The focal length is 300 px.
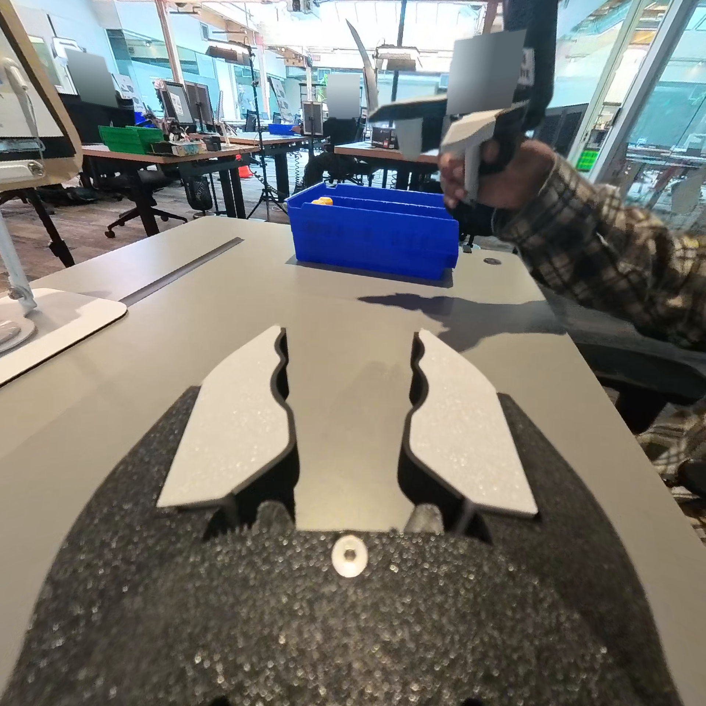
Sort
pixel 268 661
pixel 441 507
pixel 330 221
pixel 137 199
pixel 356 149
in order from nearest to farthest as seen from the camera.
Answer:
pixel 268 661
pixel 441 507
pixel 330 221
pixel 356 149
pixel 137 199

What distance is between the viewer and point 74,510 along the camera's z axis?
191 mm

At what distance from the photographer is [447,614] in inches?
1.71

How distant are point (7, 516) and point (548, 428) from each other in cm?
40.3

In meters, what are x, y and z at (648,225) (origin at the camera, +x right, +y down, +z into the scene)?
(0.322, -0.138, 0.322)

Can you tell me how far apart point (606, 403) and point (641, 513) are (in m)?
0.117

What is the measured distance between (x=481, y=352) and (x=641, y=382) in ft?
0.785

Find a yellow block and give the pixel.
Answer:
(322, 201)

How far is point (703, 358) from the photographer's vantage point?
4.786 feet

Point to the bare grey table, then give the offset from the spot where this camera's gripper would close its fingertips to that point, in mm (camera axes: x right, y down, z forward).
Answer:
[214,305], offset (-189, -55, 262)

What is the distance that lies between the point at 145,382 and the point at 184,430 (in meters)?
0.261

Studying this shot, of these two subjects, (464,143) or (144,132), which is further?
(144,132)

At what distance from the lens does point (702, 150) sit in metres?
2.326

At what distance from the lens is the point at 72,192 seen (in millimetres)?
3344

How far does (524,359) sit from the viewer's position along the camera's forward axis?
1.139 ft

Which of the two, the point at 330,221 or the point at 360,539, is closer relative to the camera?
the point at 360,539

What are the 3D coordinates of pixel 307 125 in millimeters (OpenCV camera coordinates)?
(-521, -2630, 3426)

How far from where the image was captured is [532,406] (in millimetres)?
288

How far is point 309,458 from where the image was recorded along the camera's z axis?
23.1 cm
